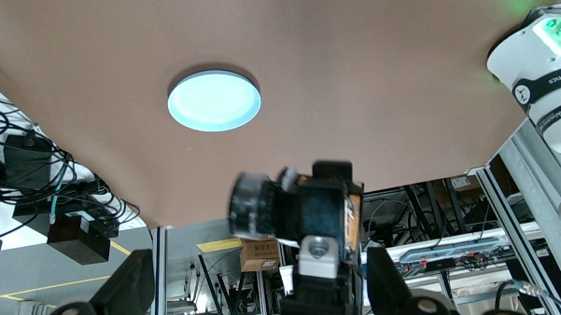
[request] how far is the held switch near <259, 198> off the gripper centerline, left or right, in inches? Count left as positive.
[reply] 0.4
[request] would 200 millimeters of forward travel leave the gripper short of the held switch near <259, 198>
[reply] no
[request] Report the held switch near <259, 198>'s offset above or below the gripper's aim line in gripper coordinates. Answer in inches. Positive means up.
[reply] -1.1
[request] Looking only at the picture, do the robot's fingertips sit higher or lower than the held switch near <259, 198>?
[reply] lower
